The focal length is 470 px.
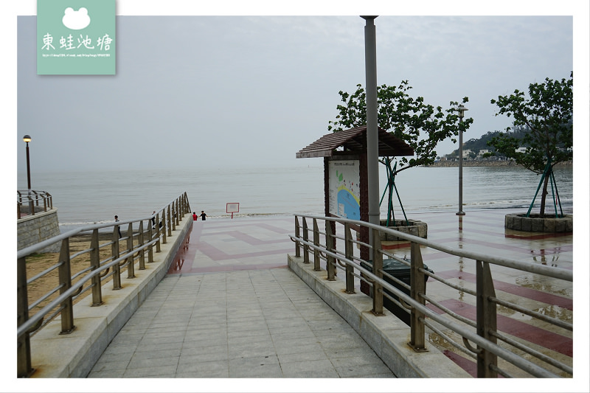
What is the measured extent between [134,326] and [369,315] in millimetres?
2492

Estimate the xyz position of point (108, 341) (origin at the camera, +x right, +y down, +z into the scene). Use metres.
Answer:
(-1.70, 1.32, 4.26)

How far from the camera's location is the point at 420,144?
14.7 meters

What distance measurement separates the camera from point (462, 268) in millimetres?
9102

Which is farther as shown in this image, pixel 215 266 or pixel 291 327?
pixel 215 266

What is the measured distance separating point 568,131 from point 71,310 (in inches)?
600

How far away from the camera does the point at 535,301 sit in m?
6.73

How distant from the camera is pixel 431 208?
30.4 metres

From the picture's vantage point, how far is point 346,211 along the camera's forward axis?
755cm

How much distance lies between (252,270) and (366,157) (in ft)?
10.7

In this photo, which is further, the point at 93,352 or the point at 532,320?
the point at 532,320

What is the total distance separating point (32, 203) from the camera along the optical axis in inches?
829

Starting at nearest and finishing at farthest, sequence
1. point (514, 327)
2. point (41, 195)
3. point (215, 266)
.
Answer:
point (514, 327)
point (215, 266)
point (41, 195)

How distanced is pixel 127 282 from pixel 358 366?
3.69 metres

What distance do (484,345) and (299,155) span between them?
22.7 feet

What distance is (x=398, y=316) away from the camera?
17.0 feet

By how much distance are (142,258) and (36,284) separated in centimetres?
630

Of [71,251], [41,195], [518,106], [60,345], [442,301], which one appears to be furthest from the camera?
[41,195]

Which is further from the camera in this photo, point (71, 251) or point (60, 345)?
point (71, 251)

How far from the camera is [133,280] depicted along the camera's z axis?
20.9 feet

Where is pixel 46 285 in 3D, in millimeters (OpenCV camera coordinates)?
(-6179, 2222, 11641)

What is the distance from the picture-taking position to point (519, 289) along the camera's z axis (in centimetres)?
741

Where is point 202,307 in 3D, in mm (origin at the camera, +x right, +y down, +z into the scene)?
(-1134, 1364, 5727)
